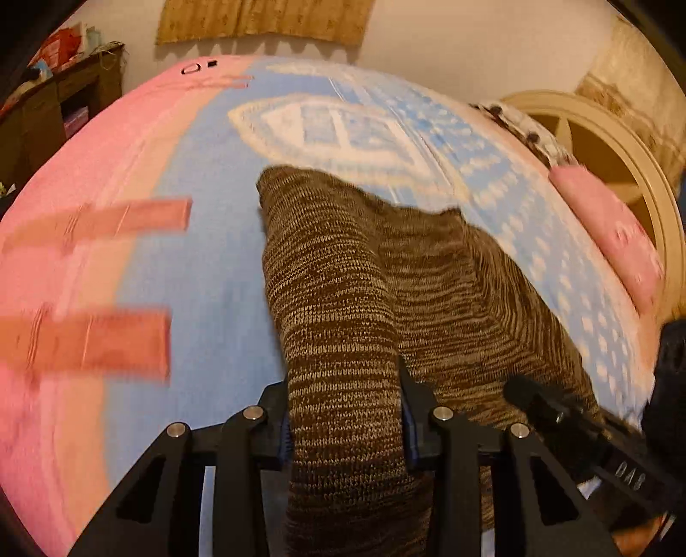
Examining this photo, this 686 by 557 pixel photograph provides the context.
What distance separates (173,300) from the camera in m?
0.15

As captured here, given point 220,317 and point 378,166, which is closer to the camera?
point 220,317

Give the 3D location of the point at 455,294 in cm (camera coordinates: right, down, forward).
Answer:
(7.6, -0.2, 17.2)

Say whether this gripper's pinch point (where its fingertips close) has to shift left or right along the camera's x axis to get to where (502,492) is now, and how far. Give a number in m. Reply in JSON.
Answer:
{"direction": "right", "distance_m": 0.046}

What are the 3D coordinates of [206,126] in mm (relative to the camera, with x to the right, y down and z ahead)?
(-199, -246, 290)

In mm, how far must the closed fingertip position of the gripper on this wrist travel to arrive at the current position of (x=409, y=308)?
59

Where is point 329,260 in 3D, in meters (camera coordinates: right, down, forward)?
(-0.007, -0.016, 0.116)

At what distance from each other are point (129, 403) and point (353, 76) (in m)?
1.07

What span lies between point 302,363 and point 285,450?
0.106 feet

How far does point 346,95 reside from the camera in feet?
1.69

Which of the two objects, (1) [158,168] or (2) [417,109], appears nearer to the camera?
(1) [158,168]

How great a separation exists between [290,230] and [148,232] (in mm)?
132

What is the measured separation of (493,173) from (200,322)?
58.7 centimetres

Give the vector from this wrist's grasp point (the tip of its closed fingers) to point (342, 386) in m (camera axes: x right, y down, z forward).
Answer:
(0.000, -0.005, -0.046)

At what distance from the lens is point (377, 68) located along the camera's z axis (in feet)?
4.62

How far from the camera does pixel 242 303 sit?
16.2 cm

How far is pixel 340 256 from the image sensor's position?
11.6 cm

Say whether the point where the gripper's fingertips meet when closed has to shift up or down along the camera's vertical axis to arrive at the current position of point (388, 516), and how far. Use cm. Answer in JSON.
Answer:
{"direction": "down", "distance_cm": 4.5}

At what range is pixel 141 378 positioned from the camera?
0.11 m

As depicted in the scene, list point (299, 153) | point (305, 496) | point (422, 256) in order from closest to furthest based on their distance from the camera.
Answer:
point (305, 496), point (422, 256), point (299, 153)

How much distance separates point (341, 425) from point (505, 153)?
0.86 metres

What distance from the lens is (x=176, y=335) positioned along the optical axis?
13.5 cm

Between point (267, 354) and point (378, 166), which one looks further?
point (378, 166)

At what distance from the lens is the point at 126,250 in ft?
0.50

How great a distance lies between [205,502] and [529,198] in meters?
0.69

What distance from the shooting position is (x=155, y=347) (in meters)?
0.13

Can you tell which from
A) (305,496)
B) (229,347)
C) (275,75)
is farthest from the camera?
(275,75)
